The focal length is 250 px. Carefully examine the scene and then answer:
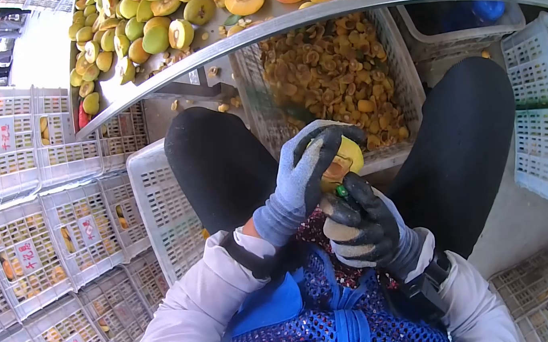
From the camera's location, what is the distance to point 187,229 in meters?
0.857

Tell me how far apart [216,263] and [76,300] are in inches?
30.66

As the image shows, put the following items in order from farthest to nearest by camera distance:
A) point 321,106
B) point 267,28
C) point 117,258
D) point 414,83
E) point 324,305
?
point 117,258 → point 321,106 → point 414,83 → point 267,28 → point 324,305

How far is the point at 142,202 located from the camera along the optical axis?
2.328 ft

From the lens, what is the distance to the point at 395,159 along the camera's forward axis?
16.97 inches

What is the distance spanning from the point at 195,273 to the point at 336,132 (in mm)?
236

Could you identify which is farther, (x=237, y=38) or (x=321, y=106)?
(x=321, y=106)

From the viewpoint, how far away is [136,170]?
70.6 cm

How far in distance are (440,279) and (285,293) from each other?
19.8cm

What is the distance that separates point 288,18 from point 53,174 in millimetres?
809

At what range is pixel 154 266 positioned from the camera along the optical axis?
37.28 inches

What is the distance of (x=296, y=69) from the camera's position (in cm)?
61.9

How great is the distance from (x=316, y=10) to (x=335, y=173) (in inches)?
8.57

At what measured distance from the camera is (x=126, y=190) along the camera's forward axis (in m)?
0.890

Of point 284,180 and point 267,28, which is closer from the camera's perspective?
point 284,180

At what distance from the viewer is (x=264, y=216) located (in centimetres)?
28.7

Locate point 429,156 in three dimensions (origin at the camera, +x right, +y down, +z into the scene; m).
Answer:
(0.209, -0.021, 0.284)

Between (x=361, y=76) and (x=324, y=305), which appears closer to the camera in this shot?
(x=324, y=305)

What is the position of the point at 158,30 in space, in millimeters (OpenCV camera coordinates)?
(-215, -263, 368)

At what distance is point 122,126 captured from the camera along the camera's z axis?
0.866 meters

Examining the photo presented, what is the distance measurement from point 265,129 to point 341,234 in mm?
360

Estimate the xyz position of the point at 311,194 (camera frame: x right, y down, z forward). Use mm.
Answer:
(39, 24, 253)

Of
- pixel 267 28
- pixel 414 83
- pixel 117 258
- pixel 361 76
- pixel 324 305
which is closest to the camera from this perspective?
pixel 324 305
